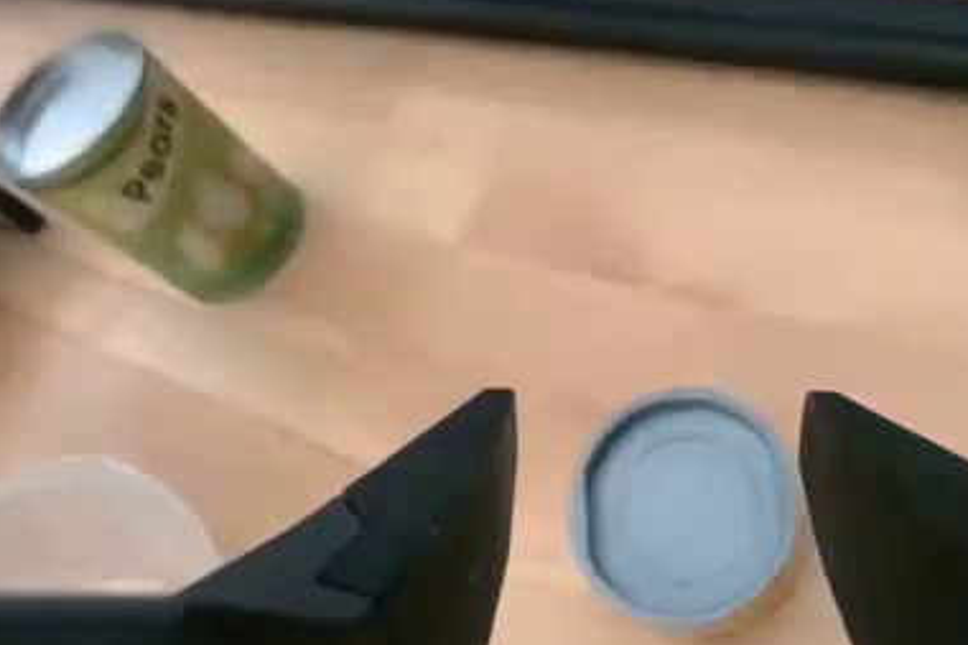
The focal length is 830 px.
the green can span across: 0.062 m
